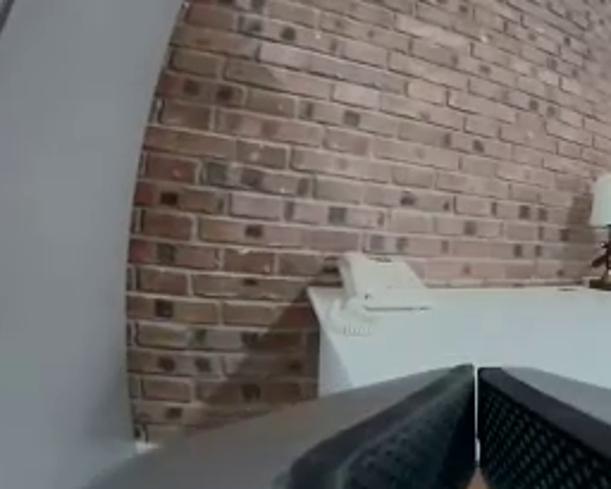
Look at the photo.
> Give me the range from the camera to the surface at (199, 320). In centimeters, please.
84.0 centimeters
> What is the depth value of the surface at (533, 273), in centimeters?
92.7 centimeters
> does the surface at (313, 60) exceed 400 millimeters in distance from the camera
Yes
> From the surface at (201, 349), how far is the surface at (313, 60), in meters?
0.694 meters
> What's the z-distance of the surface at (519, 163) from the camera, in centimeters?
89.5 centimeters
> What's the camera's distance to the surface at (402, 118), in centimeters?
84.9 centimeters
